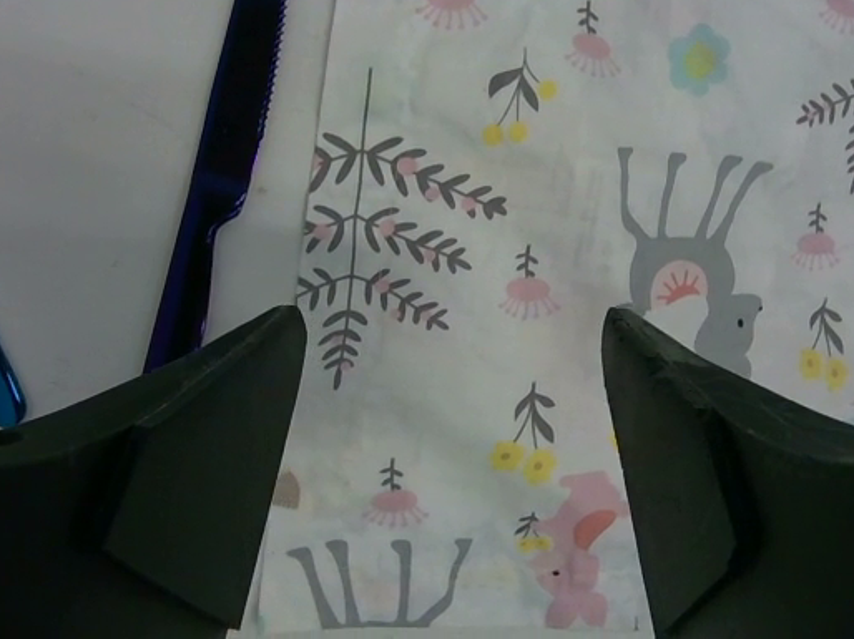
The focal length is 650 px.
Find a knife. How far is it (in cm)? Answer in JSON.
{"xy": [240, 100], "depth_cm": 22.5}
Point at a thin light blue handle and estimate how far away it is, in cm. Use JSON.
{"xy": [2, 397], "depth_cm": 22.1}
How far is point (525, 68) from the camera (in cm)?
24.4
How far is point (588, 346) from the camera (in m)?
0.262
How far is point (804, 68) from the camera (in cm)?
26.7
